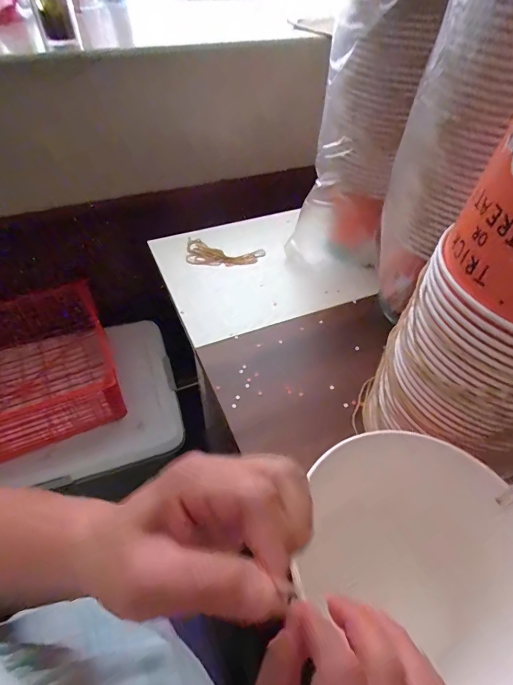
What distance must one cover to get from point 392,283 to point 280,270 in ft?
0.63

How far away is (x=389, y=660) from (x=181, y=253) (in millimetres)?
630

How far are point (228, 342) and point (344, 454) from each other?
0.26 meters

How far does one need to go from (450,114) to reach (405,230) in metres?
0.14

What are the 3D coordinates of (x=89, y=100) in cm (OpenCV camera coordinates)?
(-24.5, -35.5, 56.2)

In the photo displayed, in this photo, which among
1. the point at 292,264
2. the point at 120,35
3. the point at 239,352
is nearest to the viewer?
the point at 239,352

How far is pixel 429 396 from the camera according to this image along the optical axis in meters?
0.34

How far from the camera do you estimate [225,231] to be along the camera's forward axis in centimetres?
76.6

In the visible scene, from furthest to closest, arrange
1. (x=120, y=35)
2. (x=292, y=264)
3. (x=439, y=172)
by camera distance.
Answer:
1. (x=120, y=35)
2. (x=292, y=264)
3. (x=439, y=172)

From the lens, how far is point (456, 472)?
0.931ft

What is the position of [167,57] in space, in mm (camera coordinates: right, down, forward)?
(-158, -508, 683)

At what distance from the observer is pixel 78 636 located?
0.28 m

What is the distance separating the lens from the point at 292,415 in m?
0.47

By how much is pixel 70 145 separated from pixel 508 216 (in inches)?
25.51

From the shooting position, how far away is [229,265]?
0.66 meters

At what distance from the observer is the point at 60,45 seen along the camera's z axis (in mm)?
699

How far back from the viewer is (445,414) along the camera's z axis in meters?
0.33

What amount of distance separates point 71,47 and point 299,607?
89.7 centimetres

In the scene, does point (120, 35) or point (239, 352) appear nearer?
point (239, 352)

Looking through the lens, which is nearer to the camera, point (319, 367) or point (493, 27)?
point (493, 27)

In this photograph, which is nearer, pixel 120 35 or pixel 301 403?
pixel 301 403

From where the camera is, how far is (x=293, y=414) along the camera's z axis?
46.8 cm

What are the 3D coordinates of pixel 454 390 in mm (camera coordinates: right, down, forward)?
(157, 38, 304)
